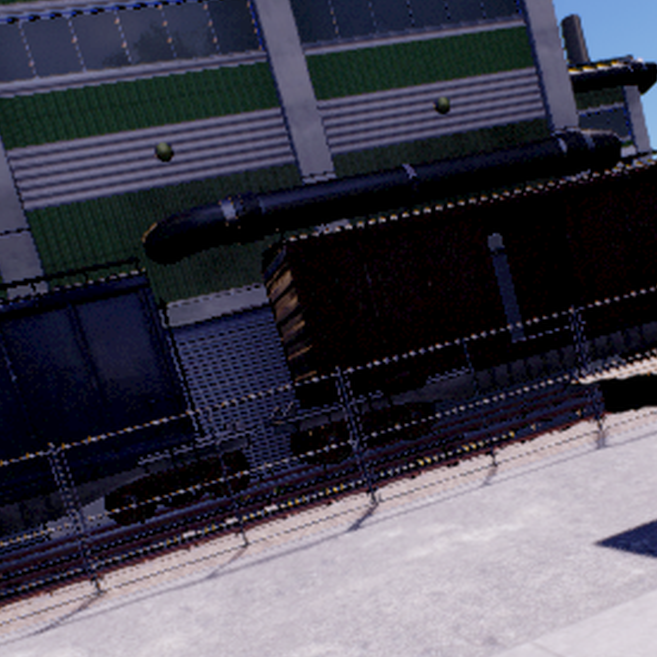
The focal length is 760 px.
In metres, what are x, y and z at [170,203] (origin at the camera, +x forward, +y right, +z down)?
(21.20, -4.02, -3.02)

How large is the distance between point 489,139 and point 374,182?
4.85 m

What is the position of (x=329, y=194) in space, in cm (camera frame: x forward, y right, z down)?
(2058, 11, -323)

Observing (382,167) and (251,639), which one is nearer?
(251,639)

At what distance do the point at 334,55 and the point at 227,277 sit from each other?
6890 millimetres

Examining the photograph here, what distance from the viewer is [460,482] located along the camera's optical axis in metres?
11.5

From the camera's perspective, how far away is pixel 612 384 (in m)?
8.04

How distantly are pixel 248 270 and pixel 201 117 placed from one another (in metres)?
4.04

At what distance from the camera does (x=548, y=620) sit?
573cm

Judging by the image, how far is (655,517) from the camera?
7.78 m

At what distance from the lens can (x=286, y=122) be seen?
2211 cm

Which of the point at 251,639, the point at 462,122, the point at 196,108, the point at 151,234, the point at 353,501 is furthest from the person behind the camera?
the point at 462,122

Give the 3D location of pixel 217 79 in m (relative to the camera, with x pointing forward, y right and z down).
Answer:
(22.00, -2.80, -6.24)

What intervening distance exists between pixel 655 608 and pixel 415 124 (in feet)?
66.7

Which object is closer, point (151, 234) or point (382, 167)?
point (151, 234)

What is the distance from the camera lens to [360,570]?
8.99m

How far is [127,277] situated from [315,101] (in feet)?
30.3

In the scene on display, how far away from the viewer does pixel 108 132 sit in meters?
21.1

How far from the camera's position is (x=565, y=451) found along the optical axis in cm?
1182

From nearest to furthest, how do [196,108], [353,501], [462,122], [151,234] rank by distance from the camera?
[353,501], [151,234], [196,108], [462,122]

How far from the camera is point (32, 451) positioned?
14628 millimetres

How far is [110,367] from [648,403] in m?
10.5

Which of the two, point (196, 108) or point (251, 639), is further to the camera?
point (196, 108)
